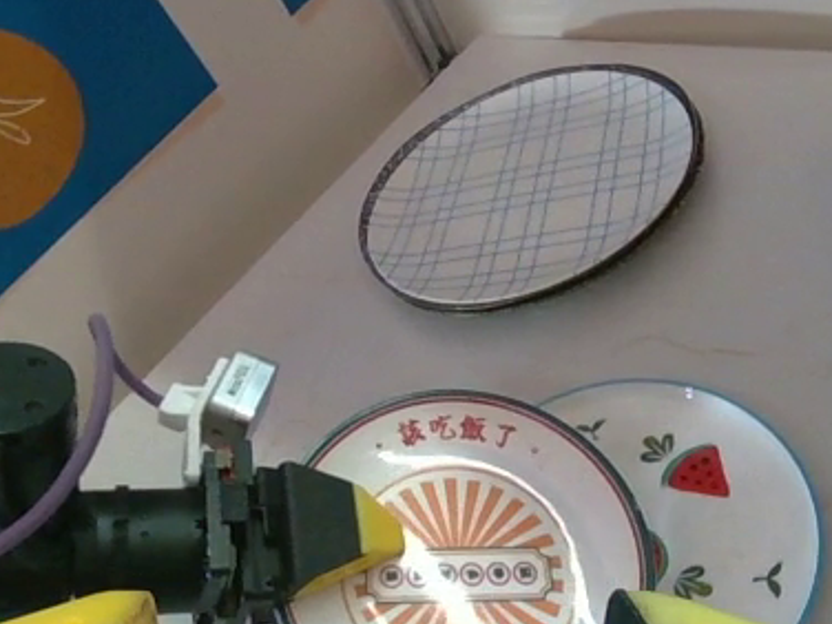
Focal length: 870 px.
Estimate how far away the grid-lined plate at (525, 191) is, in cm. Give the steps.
Actual span ≈ 26.0 cm
Edges: (372, 266), (690, 107)
Span in pixels = √((690 - 372)² + (266 - 107)²) = 356 px
Distance from the camera = focal length × actual span / span in pixels = 870 × 26.0 / 356 = 63.5 cm
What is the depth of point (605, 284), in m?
0.60
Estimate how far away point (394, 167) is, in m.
0.76
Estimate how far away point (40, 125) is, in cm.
73.5
